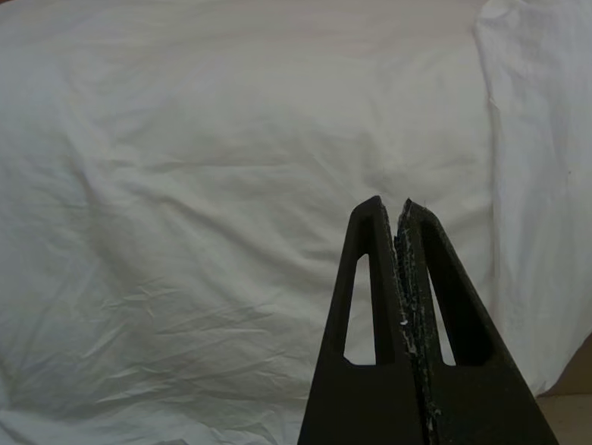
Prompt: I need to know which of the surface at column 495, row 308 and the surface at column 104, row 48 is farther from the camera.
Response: Comparing the surface at column 104, row 48 and the surface at column 495, row 308, the more distant object is the surface at column 104, row 48.

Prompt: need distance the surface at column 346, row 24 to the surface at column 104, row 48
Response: The Euclidean distance from the surface at column 346, row 24 to the surface at column 104, row 48 measures 33.0 cm.

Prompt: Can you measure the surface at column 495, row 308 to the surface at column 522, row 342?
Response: The segment joining the surface at column 495, row 308 and the surface at column 522, row 342 has a length of 4.3 cm.

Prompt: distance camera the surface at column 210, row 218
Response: The camera sees the surface at column 210, row 218 at a depth of 54.3 cm.

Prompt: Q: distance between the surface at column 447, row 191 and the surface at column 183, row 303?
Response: The estimated distance from the surface at column 183, row 303 to the surface at column 447, row 191 is 31.1 cm.

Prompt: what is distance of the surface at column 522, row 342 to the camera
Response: In camera coordinates, the surface at column 522, row 342 has a depth of 46.5 cm.

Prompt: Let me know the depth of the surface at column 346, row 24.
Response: The surface at column 346, row 24 sits 72.0 cm from the camera.

